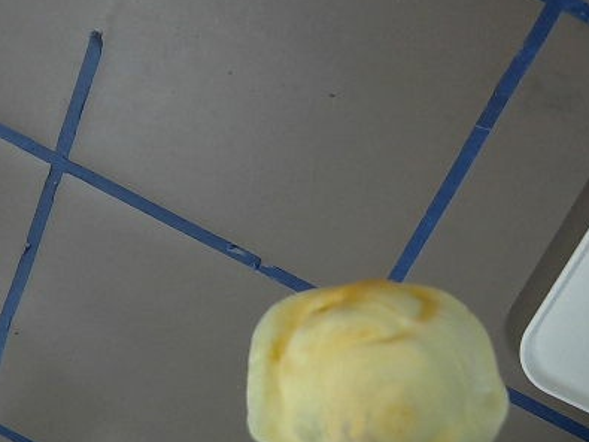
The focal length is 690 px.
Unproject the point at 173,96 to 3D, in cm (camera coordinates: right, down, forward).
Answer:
(-7.9, -8.2, 46.4)

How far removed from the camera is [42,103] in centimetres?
48.6

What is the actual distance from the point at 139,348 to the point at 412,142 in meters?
0.261

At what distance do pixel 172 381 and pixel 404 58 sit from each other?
0.976 feet

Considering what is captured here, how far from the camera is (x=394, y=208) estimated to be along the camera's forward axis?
453 millimetres

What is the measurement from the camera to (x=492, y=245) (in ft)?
1.462

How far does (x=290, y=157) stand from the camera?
18.04 inches

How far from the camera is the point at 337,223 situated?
465 mm

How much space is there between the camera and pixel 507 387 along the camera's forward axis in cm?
47.4

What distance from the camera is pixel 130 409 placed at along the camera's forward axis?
553 millimetres

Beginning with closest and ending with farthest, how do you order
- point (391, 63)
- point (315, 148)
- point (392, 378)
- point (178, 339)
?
point (392, 378)
point (391, 63)
point (315, 148)
point (178, 339)

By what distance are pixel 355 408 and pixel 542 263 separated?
1.045ft

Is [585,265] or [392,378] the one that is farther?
[585,265]

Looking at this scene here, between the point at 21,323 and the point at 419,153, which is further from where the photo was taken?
the point at 21,323

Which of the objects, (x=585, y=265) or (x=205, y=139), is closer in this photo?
(x=585, y=265)

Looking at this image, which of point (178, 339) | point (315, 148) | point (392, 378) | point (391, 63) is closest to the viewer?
point (392, 378)

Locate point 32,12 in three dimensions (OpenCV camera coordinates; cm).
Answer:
(-17.1, -13.6, 46.8)

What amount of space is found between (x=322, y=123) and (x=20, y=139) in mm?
217

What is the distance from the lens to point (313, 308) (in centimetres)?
19.1

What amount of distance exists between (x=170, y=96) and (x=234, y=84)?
0.148 ft

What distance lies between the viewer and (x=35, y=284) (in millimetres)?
534

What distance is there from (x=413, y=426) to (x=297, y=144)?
1.035ft

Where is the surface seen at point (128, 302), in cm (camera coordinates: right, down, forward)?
(-12.3, 6.1, 52.1)
